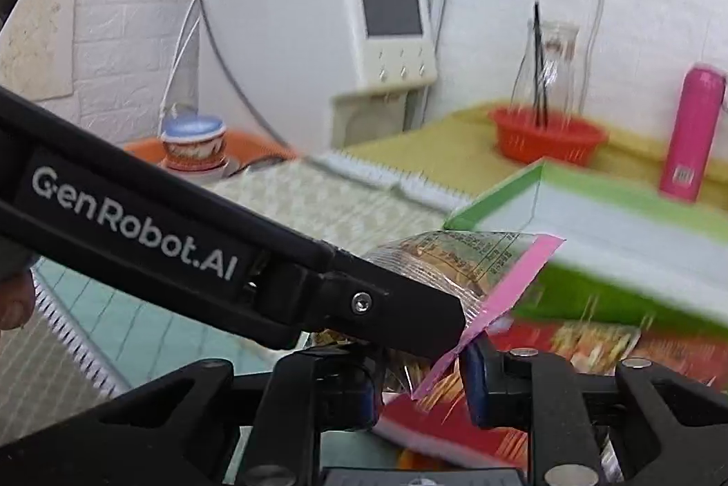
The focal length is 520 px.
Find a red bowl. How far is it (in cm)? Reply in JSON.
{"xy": [569, 140], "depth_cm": 67.2}
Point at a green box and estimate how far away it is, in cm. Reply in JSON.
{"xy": [638, 253], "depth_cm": 47.5}
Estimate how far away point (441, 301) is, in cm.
10.2
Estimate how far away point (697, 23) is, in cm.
67.8
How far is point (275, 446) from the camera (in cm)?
6.3
